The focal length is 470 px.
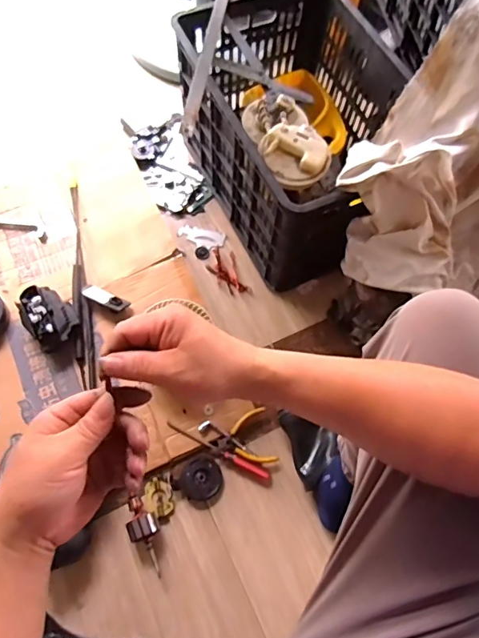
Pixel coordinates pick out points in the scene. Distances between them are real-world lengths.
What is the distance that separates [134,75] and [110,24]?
17.9 cm

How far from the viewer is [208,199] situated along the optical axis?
1066 millimetres

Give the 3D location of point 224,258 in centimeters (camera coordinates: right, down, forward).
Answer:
(-3.1, -12.7, 99.9)

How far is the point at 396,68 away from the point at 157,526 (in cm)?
91.6

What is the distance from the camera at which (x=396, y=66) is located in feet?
2.858

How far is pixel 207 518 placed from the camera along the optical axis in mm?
789

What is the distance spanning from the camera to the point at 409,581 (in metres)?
0.418

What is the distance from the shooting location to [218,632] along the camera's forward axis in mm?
723

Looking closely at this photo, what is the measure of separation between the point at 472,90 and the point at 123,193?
684mm

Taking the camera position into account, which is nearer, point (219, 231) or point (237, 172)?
point (237, 172)

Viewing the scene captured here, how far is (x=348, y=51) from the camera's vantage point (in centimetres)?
98.5

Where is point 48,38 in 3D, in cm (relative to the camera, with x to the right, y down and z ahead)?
(-50.1, -73.6, 124.8)

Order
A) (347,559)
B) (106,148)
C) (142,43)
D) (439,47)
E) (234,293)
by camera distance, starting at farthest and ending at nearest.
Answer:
1. (142,43)
2. (106,148)
3. (234,293)
4. (439,47)
5. (347,559)

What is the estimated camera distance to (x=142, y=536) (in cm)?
73.9

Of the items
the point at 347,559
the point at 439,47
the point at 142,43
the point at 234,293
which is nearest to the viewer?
the point at 347,559

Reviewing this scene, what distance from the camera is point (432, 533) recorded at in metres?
0.422

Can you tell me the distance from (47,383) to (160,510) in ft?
1.001

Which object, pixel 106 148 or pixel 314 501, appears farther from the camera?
pixel 106 148

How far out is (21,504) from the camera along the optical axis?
0.314 metres

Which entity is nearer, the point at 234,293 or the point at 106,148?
the point at 234,293

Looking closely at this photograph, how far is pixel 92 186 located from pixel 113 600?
31.36 inches

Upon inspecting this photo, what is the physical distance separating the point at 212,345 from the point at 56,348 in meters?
0.576

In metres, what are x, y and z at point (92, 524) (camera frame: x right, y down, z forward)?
(-0.238, 0.333, 0.767)
